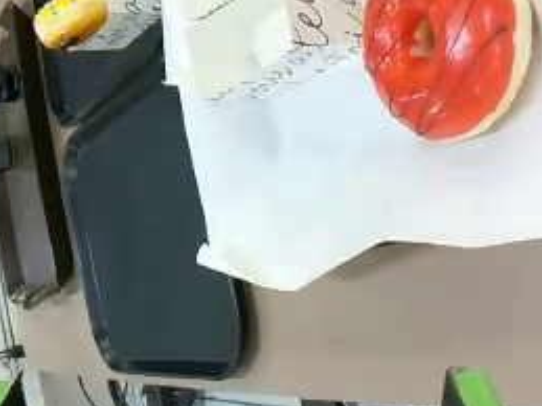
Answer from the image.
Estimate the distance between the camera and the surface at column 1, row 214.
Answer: 1.130 m
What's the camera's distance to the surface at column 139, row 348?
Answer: 0.760 m
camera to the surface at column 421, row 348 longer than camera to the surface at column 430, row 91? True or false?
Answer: true
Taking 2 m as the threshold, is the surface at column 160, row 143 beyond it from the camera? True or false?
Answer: false
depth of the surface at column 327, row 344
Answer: 0.495 m
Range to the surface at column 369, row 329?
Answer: 0.459 m
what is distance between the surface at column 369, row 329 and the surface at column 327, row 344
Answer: 0.045 m
